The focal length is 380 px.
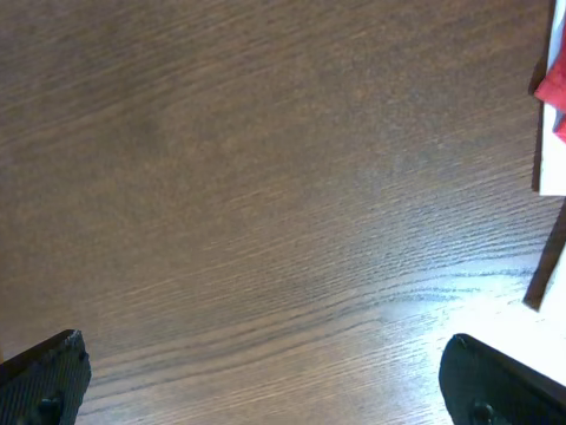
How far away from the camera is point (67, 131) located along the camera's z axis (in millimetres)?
230

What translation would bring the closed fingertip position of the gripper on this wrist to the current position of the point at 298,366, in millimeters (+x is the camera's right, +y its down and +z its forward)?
(15, 67, 158)

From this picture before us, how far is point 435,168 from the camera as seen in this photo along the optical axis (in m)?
0.23

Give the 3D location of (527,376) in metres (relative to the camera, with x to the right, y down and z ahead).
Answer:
(0.045, 0.030, 0.072)

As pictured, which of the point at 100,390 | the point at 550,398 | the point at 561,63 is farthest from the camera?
the point at 100,390

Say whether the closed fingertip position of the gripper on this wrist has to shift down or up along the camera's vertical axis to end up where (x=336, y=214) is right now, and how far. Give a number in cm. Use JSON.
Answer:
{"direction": "up", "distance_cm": 3.3}

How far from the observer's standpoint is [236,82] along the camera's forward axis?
22.6cm

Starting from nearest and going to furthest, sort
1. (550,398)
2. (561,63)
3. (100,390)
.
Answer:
1. (550,398)
2. (561,63)
3. (100,390)

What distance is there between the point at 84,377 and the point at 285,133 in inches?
6.78

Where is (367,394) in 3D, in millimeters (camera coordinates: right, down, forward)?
(56, 121, 256)

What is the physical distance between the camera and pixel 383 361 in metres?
0.25

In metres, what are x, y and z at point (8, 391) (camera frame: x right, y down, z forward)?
(-0.048, 0.031, 0.064)

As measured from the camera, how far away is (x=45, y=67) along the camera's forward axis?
0.736 ft

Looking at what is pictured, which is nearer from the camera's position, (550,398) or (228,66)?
(550,398)

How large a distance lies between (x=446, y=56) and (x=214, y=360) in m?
0.24

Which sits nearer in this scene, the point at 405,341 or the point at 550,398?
the point at 550,398

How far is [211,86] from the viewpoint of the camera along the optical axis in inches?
8.92

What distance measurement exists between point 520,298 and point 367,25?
192 mm

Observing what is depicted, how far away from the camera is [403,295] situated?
24.6 cm

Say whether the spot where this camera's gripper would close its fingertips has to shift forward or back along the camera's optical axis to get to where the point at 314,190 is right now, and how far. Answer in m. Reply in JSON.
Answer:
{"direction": "forward", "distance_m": 0.141}

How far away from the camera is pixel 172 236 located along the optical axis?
0.24 m

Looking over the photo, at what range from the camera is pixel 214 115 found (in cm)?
22.9

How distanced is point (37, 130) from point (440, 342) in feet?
0.95

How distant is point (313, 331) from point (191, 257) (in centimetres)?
9.1

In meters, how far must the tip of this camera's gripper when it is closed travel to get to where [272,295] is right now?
0.15

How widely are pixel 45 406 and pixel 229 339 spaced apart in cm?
17.9

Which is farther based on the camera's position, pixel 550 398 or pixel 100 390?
pixel 100 390
